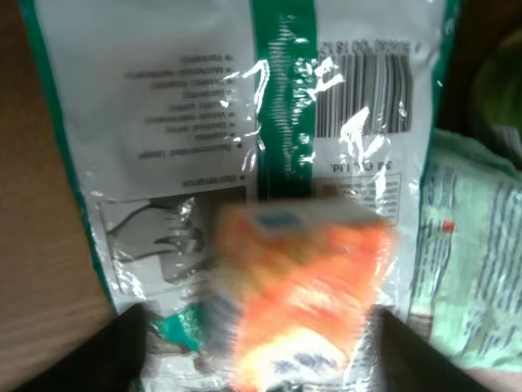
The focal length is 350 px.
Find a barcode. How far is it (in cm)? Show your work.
Pixel: (375, 86)
Edges: (364, 45), (364, 134)
Apparent size = 134 - 45 = 89 px
Actual size ≈ 3.0 cm
Distance = focal length · actual size / apparent size = 350 · 3.0 / 89 = 11.8 cm
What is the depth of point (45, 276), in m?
0.21
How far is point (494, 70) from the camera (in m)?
0.14
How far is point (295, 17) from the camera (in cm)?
11.1
